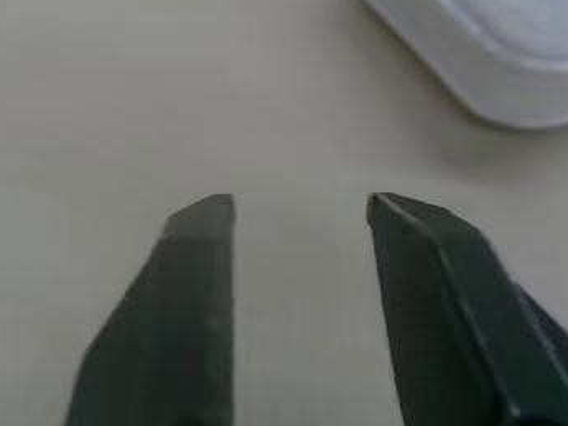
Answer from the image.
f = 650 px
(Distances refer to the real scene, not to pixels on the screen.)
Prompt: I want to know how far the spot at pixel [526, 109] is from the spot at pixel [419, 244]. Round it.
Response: 3 inches

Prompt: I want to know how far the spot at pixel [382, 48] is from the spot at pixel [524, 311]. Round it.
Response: 5 inches

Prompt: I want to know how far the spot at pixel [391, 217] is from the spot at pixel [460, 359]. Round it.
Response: 1 inch

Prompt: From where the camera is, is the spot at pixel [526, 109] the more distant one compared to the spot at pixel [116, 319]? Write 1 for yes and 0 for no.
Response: 1

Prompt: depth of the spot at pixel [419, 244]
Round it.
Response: 3 inches

